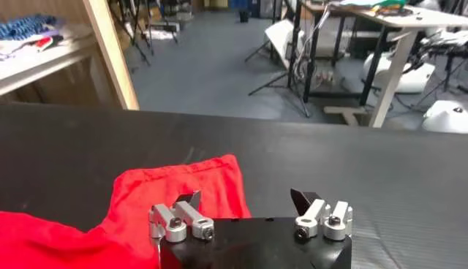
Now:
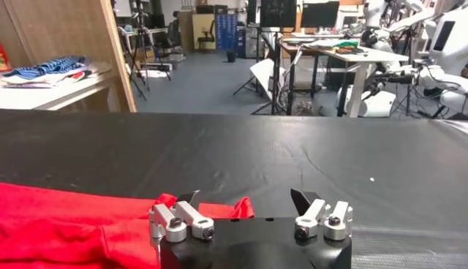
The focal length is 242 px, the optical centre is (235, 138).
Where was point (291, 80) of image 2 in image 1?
[313, 48]
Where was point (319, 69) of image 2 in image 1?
[343, 33]
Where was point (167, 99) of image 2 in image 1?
[173, 64]
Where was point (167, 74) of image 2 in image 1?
[173, 36]
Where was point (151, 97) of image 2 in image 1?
[155, 62]
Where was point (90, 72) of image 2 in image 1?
[61, 38]
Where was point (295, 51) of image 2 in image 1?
[321, 12]
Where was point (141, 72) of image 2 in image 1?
[145, 32]
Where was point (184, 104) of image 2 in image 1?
[191, 71]
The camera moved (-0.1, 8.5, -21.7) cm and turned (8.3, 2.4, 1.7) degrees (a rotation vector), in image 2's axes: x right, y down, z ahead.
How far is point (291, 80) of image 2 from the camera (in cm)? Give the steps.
Same point in image 1: (313, 48)
Lens distortion: small
Without the rotation = (313, 48) rotated by (-8.3, -2.4, -1.7) degrees = (297, 85)
Disparity in x = 297 − 291 = 6 px, too small to triangulate
Depth ≈ 208.6 cm
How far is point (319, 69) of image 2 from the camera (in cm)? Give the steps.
Same point in image 1: (343, 33)
Lens distortion: small
Without the rotation = (343, 33) rotated by (-8.3, -2.4, -1.7) degrees = (324, 71)
Disparity in x = 324 − 319 = 5 px, too small to triangulate
Depth ≈ 375.3 cm
